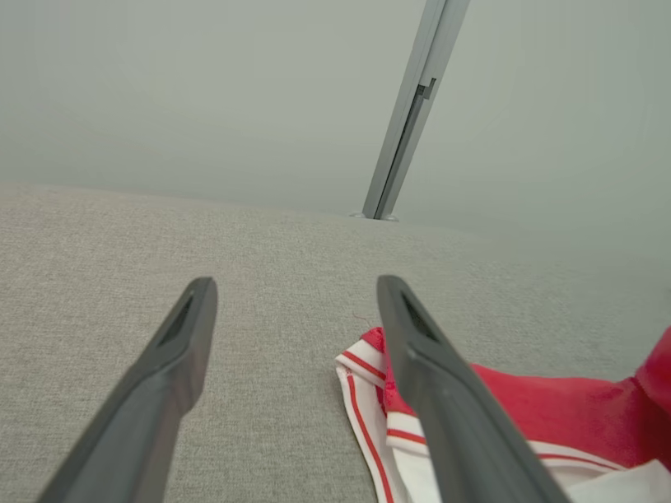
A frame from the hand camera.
**Question:** What margin of depth does the surface at (237, 175) have over the surface at (61, 226), in millimetres? Digits only.
**Answer:** 368

**Question:** Calculate the distance from the surface at (477, 299) to the surface at (237, 175). Measure in millimetres. Digits only.
**Answer:** 475

**Question:** Relative to the camera, is the surface at (225, 270) nearer than the surface at (348, 205)?
**Answer:** Yes.

**Question:** What is the depth value of the surface at (477, 299), in millimetres? Digits only.
**Answer:** 373

